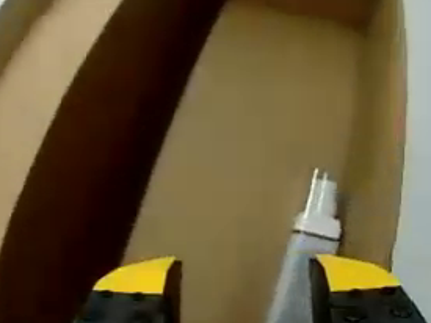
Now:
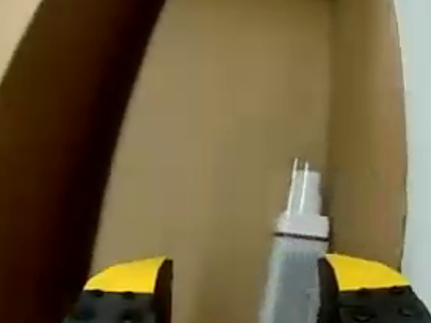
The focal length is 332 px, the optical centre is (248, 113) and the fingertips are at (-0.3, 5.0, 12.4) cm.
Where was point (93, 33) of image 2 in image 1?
[149, 49]
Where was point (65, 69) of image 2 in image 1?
[123, 78]
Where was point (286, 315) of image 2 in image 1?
[294, 304]
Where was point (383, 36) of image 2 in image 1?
[396, 64]
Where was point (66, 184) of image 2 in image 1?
[113, 179]
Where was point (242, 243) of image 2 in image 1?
[263, 237]
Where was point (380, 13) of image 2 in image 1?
[395, 44]
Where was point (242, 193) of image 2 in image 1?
[267, 195]
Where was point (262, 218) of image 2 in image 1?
[283, 217]
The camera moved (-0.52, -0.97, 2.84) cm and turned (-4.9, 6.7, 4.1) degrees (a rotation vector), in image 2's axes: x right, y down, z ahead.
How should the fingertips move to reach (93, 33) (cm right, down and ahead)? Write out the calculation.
Same point in image 1: (149, 49)
Lens distortion: too large to triangulate
Depth ≈ 16.3 cm
Right of the camera ≈ -8.5 cm
Down from the camera ≈ -4.3 cm
From the fingertips = (right, down, depth) - fingertips = (-8.5, -4.3, 16.3) - (-0.3, 5.0, 12.4) = (-8.2, -9.3, 3.9) cm
Between the fingers? no
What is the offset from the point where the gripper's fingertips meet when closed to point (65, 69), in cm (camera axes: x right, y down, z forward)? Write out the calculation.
Same point in image 1: (123, 78)
Lens distortion: too large to triangulate
Depth ≈ 14.3 cm
Right of the camera ≈ -8.9 cm
Down from the camera ≈ -2.1 cm
From the fingertips = (right, down, depth) - fingertips = (-8.9, -2.1, 14.3) - (-0.3, 5.0, 12.4) = (-8.6, -7.1, 1.9) cm
Between the fingers? no
